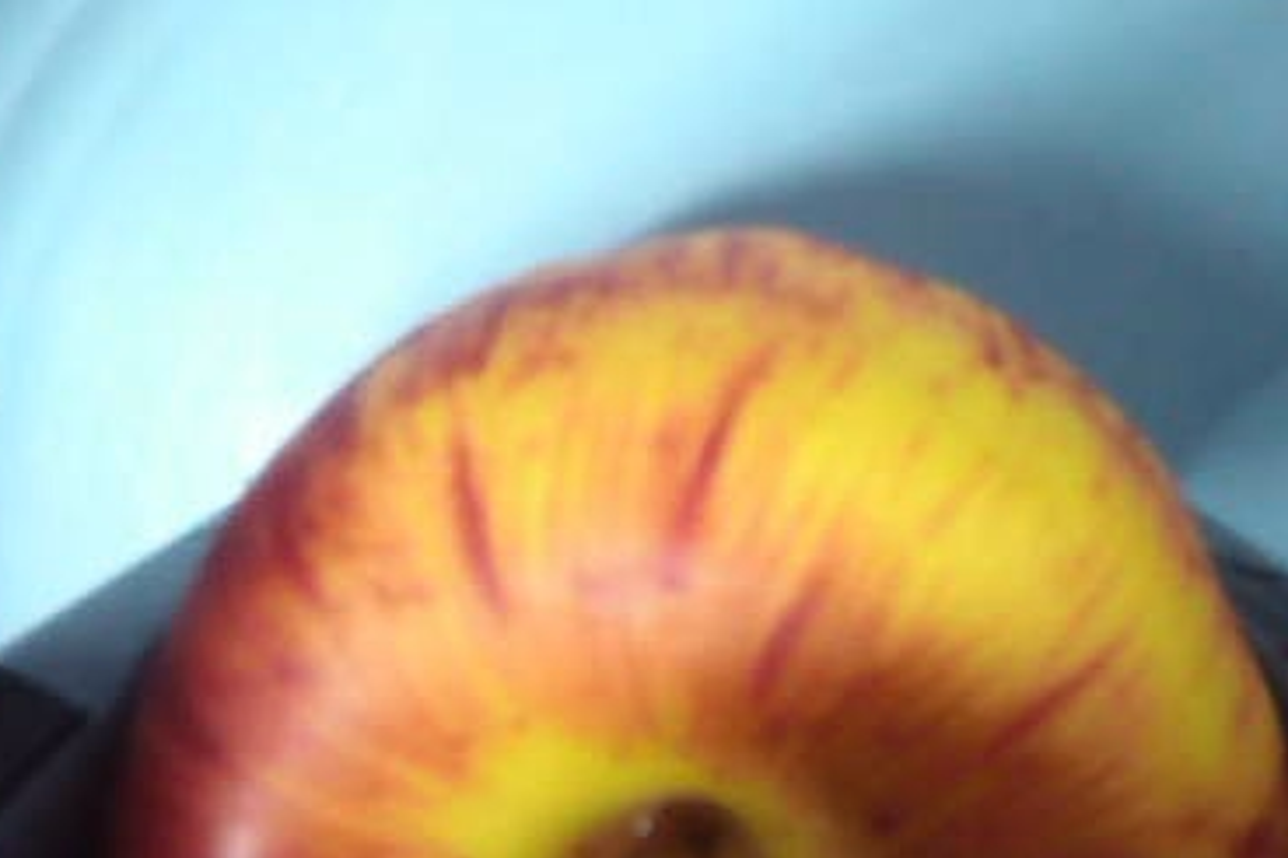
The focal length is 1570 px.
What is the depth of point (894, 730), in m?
0.078
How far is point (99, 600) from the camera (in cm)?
10.5
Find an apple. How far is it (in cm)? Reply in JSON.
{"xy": [719, 579], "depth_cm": 7.6}
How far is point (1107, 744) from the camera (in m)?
0.079
